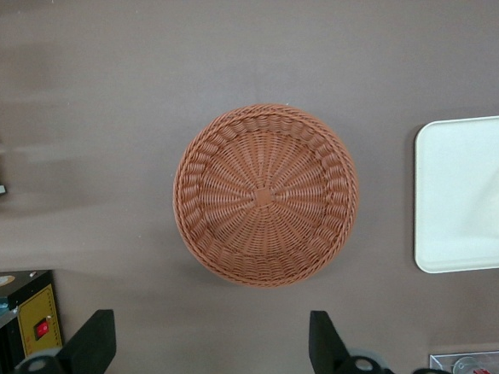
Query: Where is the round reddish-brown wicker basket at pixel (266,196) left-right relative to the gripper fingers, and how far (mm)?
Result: Right 61 mm
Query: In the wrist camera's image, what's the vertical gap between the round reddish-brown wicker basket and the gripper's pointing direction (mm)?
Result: Up 6 mm
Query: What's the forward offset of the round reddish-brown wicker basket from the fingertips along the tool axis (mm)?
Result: 409 mm
